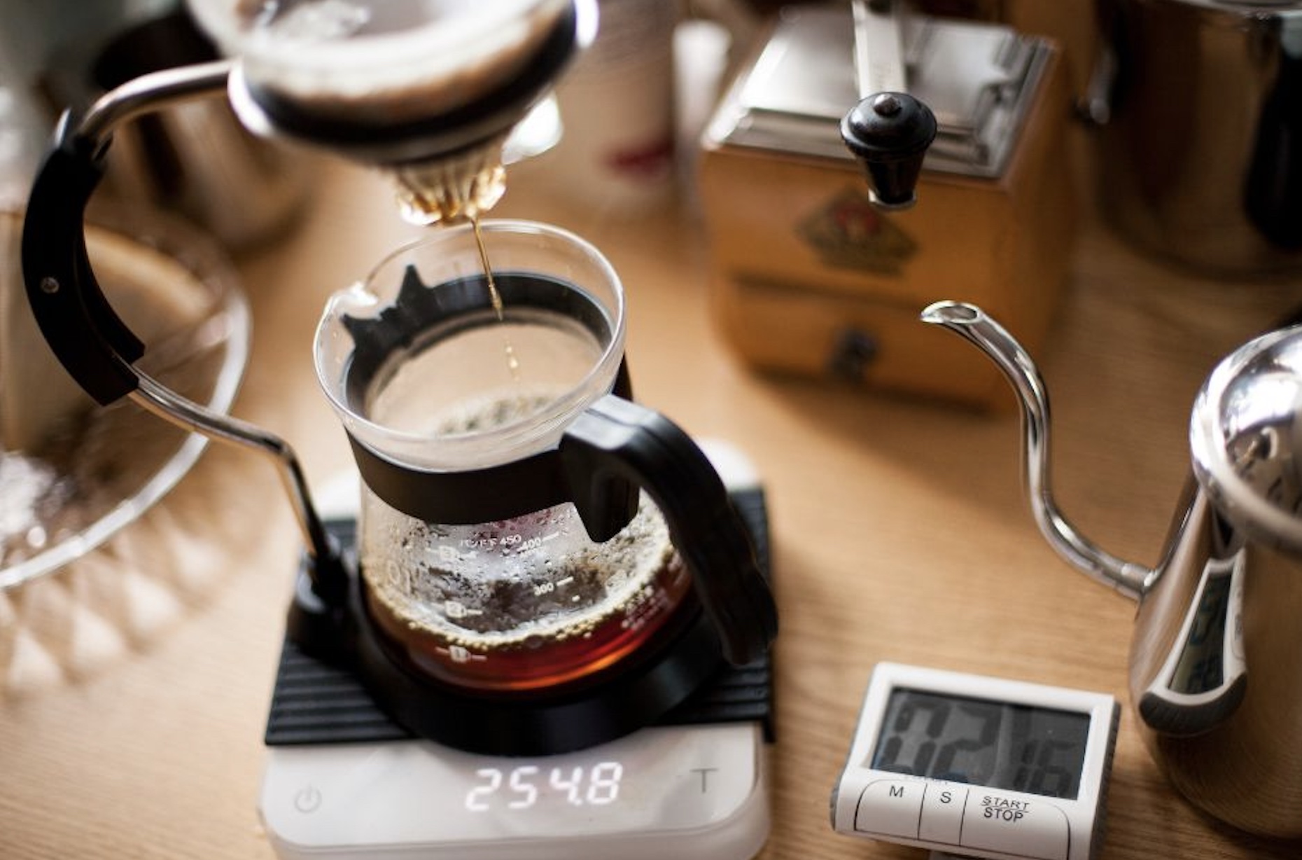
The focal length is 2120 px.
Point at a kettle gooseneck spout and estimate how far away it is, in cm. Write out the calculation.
Position in the image: (1038, 445)
Endpoints: (955, 301), (1126, 596)
Size in the image = √((1126 - 955)² + (596 - 301)²) = 341 px
Actual size ≈ 10.3 cm
Depth = focal length × actual size / size in the image = 2120 × 10.3 / 341 = 64.0 cm
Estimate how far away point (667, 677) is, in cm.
67.9
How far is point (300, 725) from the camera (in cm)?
69.5
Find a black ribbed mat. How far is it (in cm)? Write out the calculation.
Position in the image: (360, 719)
Endpoints: (274, 708), (766, 657)
Size in the image = √((766 - 274)² + (708 - 657)²) = 495 px
Actual size ≈ 16.3 cm
Depth = focal length × actual size / size in the image = 2120 × 16.3 / 495 = 69.8 cm
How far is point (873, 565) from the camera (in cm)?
75.2
